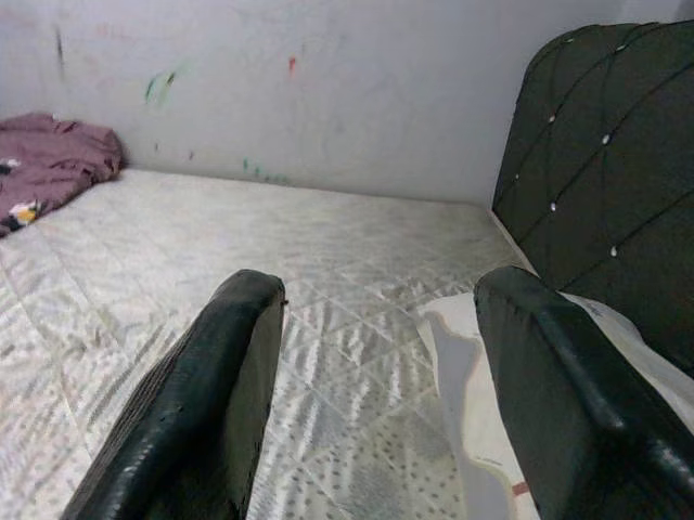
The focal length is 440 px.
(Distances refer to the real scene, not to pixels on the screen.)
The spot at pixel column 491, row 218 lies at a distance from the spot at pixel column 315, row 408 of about ninety-three centimetres.
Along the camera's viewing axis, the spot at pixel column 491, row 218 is one hundred thirty-five centimetres out.
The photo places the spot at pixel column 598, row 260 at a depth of eighty-two centimetres.
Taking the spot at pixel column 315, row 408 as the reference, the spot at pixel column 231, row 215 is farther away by fifty-eight centimetres.
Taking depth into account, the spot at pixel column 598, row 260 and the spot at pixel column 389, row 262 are forty-three centimetres apart.
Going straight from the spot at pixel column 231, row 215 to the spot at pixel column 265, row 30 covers fifty-six centimetres.
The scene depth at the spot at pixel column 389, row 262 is one hundred four centimetres.
